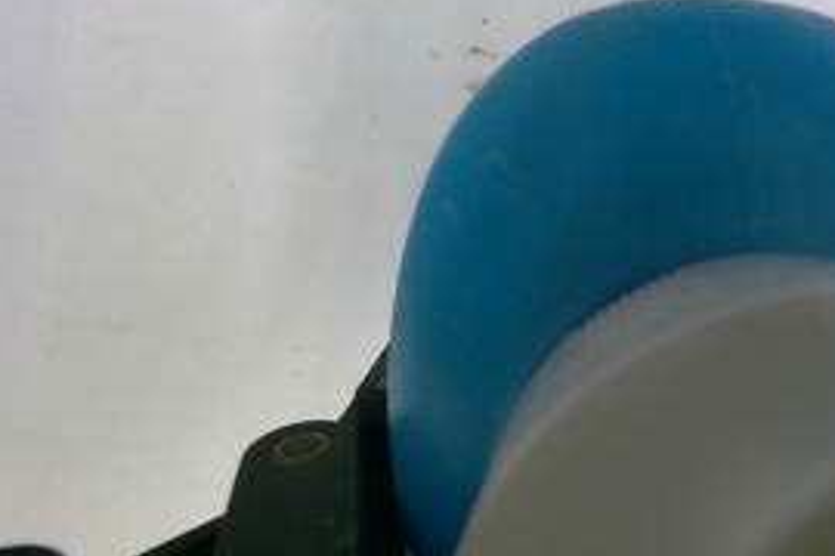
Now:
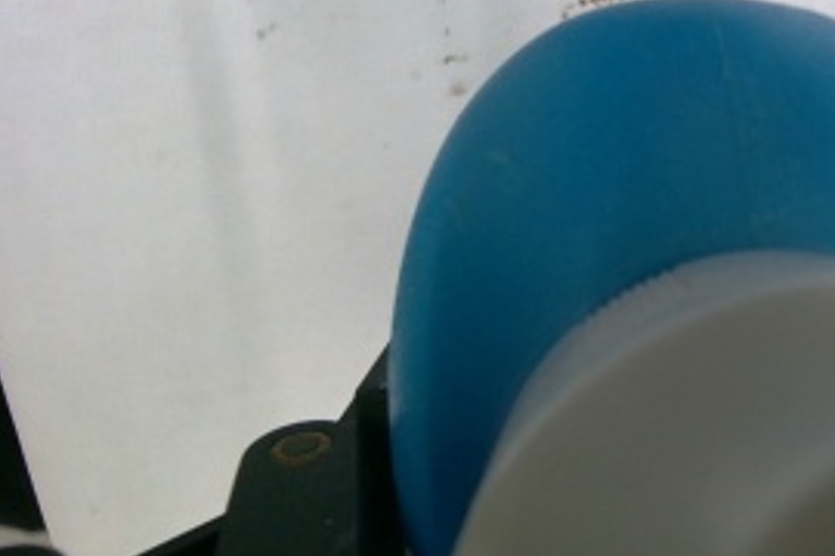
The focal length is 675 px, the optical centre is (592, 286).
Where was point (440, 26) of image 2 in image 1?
[479, 12]
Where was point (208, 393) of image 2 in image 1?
[81, 320]
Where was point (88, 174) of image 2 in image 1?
[28, 33]
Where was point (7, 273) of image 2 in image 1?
out of view
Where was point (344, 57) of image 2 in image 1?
[363, 8]
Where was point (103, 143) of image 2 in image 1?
[58, 5]
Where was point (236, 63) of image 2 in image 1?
out of view
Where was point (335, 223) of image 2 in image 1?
[289, 184]
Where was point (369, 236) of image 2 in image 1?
[322, 210]
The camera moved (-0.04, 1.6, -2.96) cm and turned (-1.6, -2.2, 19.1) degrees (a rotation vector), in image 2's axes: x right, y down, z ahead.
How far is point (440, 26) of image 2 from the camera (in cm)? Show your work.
Match in image 1: (479, 12)
Lens distortion: small
Corrected for the turn = (479, 12) rotated by (1.6, 2.2, -19.1) degrees = (417, 41)
Shift in x = 417 − 440 = -23 px
Pixels from centre = 417 − 592 = -175 px
Depth = (focal length × move right − pixels from centre × move ahead) ÷ shift = (675 × (-0.04) − (-175) × (-2.96)) ÷ (-23) = (-27 − 518) ÷ (-23) = -545 ÷ (-23) = 23.7 cm
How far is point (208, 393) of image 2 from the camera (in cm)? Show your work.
Match in image 1: (81, 320)
Lens distortion: small
Corrected for the turn = (81, 320) rotated by (1.6, 2.2, -19.1) degrees = (157, 457)
Shift in y = 457 − 393 = 64 px
Pixels from centre = 457 − 286 = 171 px
Depth = (focal length × move down − pixels from centre × move ahead) ÷ shift = (675 × 1.6 − 171 × (-2.96)) ÷ 64 = (1080 − (-506.16)) ÷ 64 = 1586.16 ÷ 64 = 24.8 cm
